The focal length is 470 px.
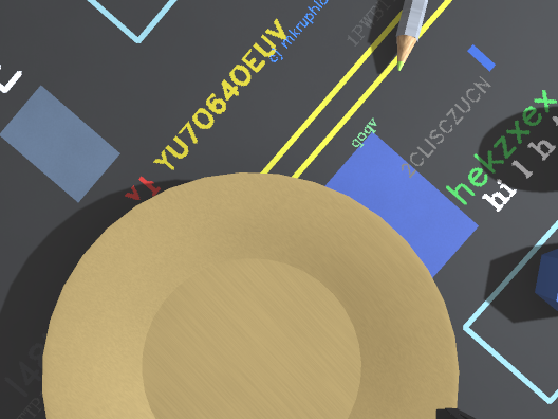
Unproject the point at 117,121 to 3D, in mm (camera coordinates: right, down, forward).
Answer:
(-76, -42, 220)

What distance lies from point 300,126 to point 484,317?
5.04 inches

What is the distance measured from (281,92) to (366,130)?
44 mm

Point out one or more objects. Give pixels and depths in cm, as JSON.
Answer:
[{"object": "plate", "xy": [248, 333], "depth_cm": 22.4}]

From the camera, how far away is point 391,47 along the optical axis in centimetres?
22.4

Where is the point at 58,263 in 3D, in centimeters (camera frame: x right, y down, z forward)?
(-10.5, 2.6, 22.3)

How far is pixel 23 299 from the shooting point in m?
0.223

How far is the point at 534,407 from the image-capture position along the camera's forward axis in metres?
0.235

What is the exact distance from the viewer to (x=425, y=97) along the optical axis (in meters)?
0.225

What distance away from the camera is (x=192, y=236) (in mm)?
213

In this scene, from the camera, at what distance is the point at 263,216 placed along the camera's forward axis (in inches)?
8.35

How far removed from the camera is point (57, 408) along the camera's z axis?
0.677ft

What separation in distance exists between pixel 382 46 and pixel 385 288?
0.113 m

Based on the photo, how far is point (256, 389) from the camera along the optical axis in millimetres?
225

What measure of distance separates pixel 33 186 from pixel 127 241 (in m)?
0.057
